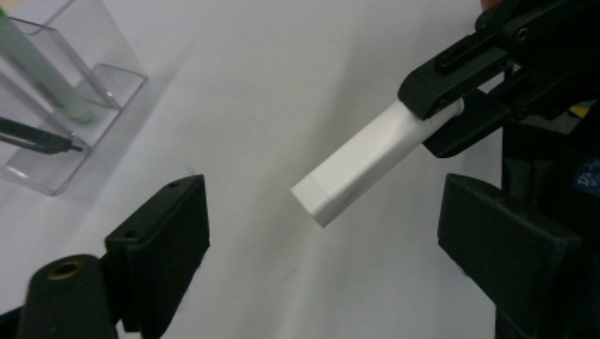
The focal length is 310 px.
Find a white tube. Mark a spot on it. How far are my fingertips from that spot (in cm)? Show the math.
Where the fingertips would meet: pixel (326, 190), depth ~ 11.4 cm
White tube: pixel (343, 178), depth ~ 14.1 cm
Forward = object depth - fingertip depth = 14.1 - 11.4 = 2.7 cm
Right of the fingertips ~ 1.0 cm
Down from the fingertips ~ -0.3 cm
Straight-line distance = sqrt(forward**2 + right**2 + down**2) = sqrt(2.7**2 + 1.0**2 + (-0.3)**2) = 2.9 cm
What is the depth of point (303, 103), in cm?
26.0
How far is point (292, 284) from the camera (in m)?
0.193
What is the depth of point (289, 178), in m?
0.228
